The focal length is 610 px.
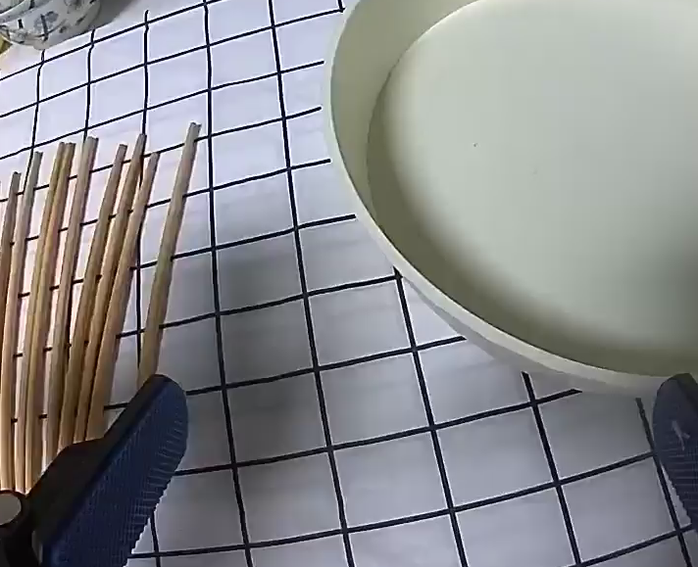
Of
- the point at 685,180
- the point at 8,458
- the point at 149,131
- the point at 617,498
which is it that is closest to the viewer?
the point at 617,498

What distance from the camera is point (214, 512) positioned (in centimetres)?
26.5

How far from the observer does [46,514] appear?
2.91 inches

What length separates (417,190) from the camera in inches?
11.36

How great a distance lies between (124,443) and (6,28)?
42.8 centimetres

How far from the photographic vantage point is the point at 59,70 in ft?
1.307

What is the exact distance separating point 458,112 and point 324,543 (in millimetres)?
223

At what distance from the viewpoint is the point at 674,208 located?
0.854ft

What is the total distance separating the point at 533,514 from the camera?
0.781 ft

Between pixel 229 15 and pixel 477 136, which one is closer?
pixel 477 136

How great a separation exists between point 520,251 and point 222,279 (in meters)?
0.153

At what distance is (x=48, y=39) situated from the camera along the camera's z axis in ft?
1.331

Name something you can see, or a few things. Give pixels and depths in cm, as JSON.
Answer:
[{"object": "chopsticks", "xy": [75, 308], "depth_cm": 32.5}, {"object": "basin", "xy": [615, 171], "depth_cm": 27.4}]

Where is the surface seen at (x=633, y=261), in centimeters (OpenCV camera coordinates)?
(12.9, -0.8, 25.4)

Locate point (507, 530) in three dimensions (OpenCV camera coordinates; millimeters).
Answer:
(65, 107, 238)

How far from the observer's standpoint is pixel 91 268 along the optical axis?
1.078 feet

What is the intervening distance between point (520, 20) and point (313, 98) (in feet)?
0.439

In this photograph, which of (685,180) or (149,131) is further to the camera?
(149,131)
